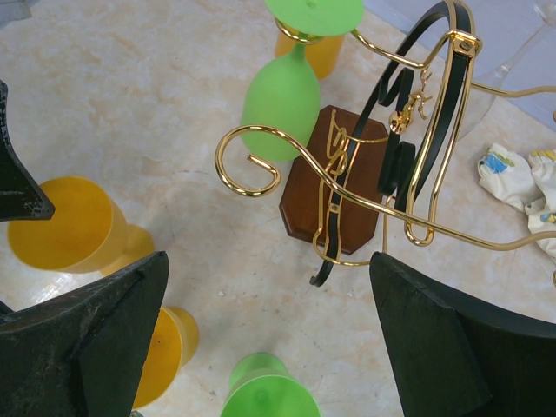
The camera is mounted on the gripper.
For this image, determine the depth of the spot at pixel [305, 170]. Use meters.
about 0.484 m
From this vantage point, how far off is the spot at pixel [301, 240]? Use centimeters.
about 47.1 cm
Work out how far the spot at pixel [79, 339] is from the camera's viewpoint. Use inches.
about 3.2 in
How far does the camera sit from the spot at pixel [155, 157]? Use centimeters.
about 48.2 cm
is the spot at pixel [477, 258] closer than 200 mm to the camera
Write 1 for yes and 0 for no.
0
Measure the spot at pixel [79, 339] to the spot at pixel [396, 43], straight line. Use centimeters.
about 65.1 cm
